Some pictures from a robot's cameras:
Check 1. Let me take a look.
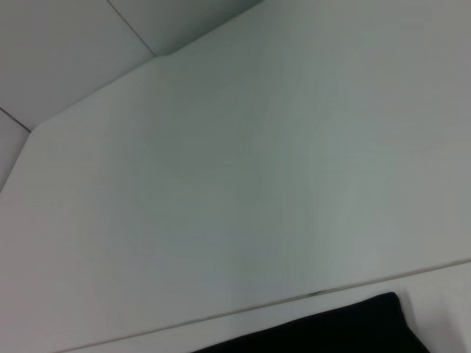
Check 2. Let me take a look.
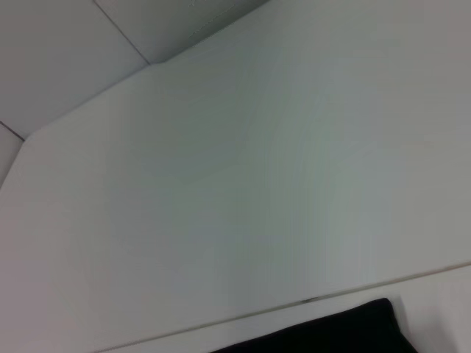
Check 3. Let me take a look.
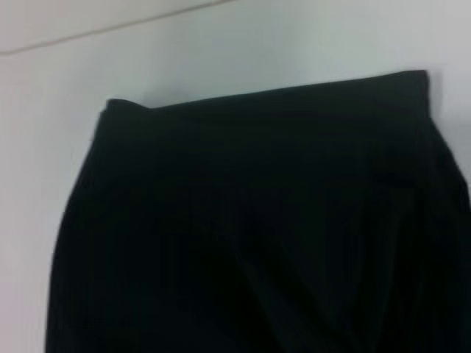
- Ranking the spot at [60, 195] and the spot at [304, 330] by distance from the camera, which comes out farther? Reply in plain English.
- That's the spot at [60, 195].
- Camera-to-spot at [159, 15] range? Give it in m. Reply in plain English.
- I'd estimate 0.368 m.
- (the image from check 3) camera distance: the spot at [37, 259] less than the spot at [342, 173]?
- nope
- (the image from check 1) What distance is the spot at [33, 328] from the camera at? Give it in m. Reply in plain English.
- Looks like 0.595 m.
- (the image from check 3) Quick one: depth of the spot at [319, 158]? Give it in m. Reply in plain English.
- 0.279 m from the camera.
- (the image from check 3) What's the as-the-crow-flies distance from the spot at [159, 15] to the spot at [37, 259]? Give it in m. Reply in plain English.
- ~0.219 m
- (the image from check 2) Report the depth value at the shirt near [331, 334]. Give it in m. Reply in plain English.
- About 0.353 m from the camera.
